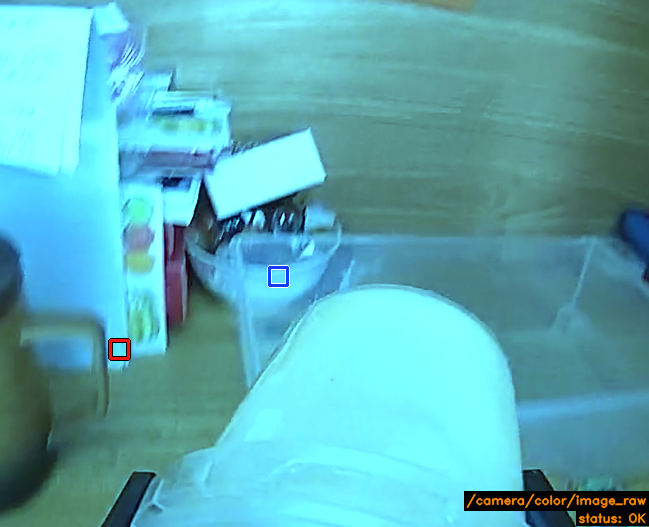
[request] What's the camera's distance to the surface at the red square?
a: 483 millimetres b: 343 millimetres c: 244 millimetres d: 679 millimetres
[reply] b
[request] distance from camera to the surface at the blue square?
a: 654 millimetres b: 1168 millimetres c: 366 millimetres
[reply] c
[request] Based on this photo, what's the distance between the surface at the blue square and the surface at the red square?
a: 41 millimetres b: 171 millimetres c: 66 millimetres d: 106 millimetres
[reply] d
